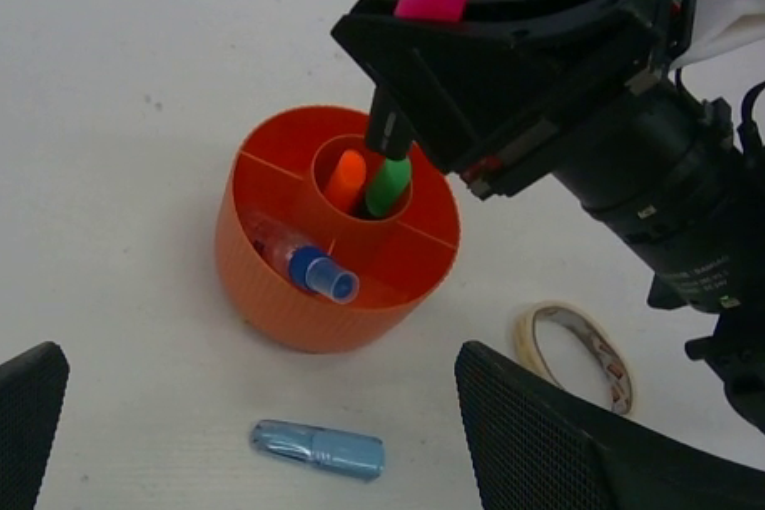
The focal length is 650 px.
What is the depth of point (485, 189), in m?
0.274
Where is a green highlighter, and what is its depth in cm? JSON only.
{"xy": [390, 183], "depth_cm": 37.1}
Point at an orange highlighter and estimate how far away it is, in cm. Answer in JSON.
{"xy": [346, 179], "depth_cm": 35.8}
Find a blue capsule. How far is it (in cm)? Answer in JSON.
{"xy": [318, 450], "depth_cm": 40.5}
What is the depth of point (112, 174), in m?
0.475
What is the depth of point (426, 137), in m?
0.286
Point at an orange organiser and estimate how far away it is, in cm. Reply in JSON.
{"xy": [296, 293], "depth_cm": 36.1}
